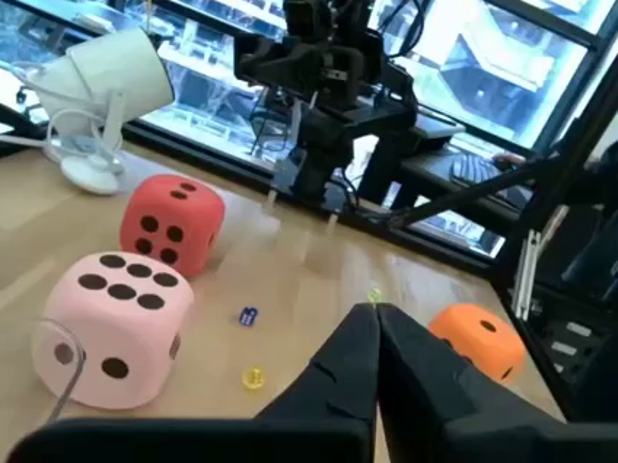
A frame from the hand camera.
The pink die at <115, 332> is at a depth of 0.29m.
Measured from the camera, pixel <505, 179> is 0.82m away.
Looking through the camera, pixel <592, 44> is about 2.76m away.
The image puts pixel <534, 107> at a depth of 2.96m.
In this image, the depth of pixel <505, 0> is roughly 2.80m.
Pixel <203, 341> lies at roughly 0.41m from the camera.
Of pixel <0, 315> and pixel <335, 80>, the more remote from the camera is pixel <335, 80>.
